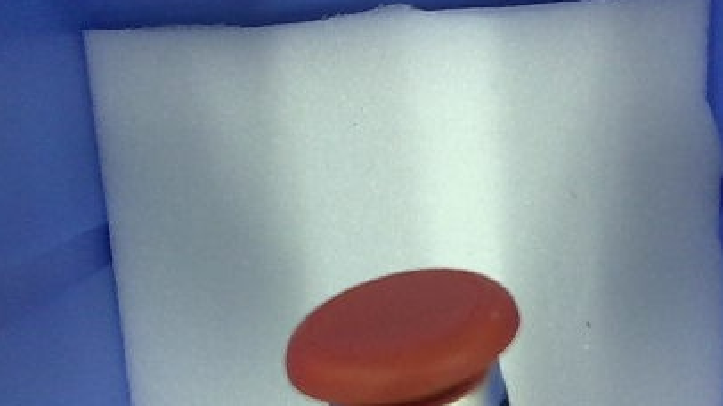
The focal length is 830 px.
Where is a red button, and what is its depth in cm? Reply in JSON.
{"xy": [401, 344], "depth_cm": 13.7}
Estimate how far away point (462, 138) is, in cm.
24.6
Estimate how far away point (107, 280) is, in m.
0.243
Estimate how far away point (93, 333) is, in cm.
22.9
